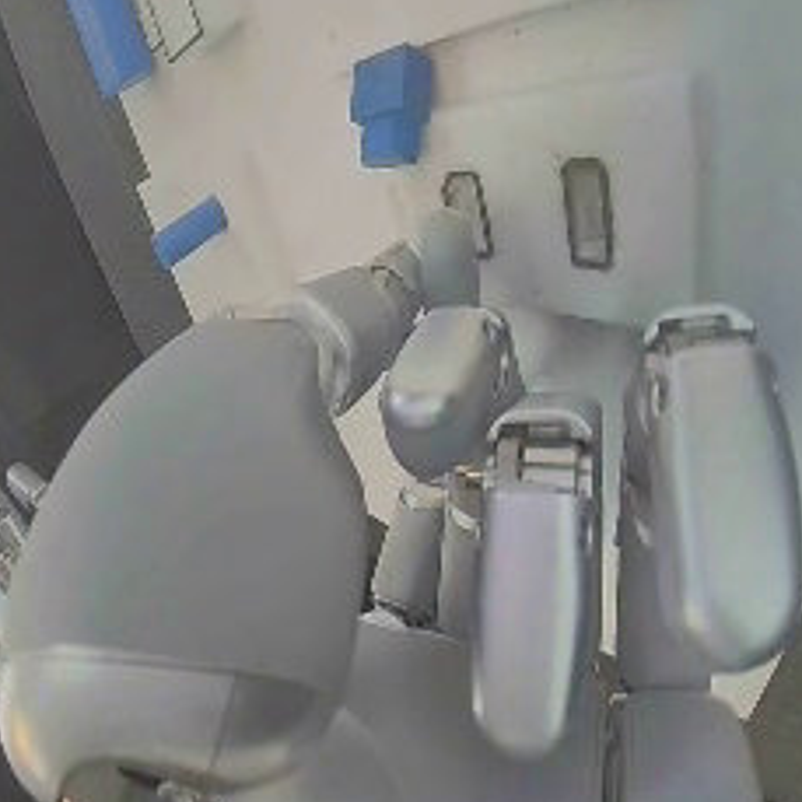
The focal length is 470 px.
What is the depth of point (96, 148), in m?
0.40
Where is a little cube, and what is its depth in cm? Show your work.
Location: (390, 96)
Opposite edges: (351, 106), (432, 106)
Size in the image = 432 - 351 = 81 px
Actual size: about 2.3 cm
Distance from the camera = focal length * actual size / size in the image = 470 * 2.3 / 81 = 13.3 cm
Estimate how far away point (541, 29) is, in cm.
9.8
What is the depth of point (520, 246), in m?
0.12
